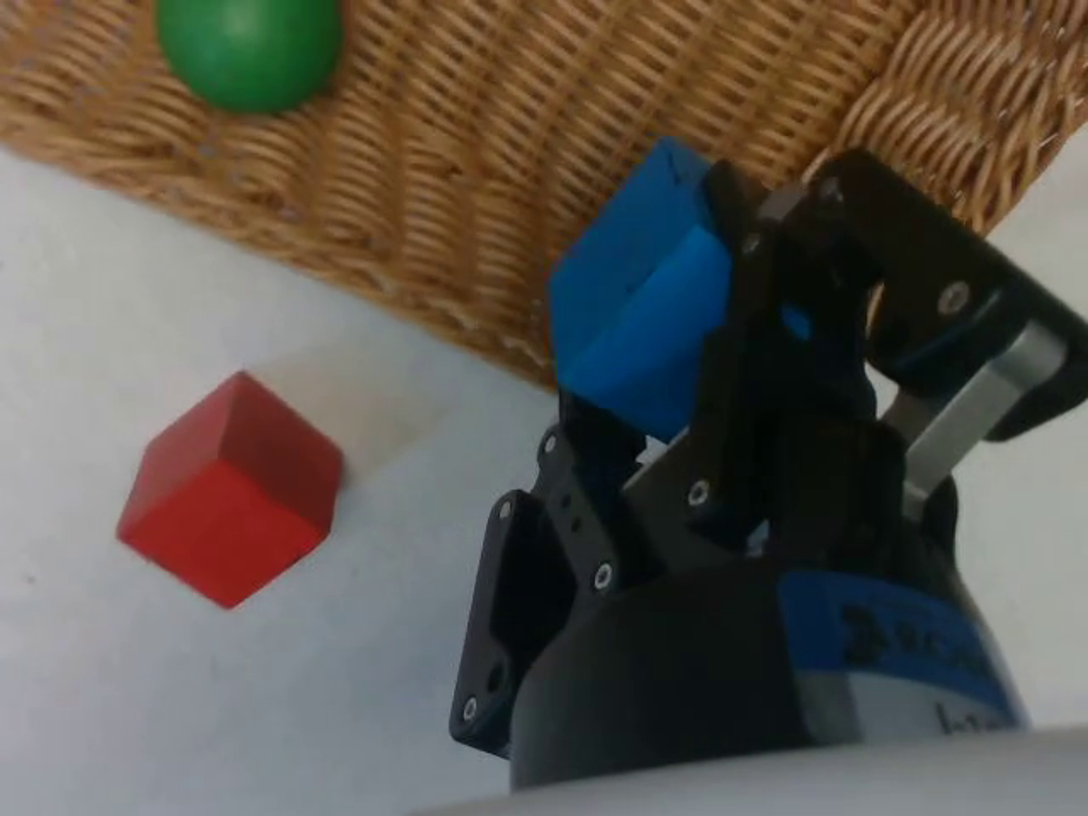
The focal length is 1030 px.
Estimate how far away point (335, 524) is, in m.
0.40
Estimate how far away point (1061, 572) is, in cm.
45.4
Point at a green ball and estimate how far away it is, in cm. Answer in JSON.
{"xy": [247, 55], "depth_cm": 24.8}
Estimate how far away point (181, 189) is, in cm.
26.0
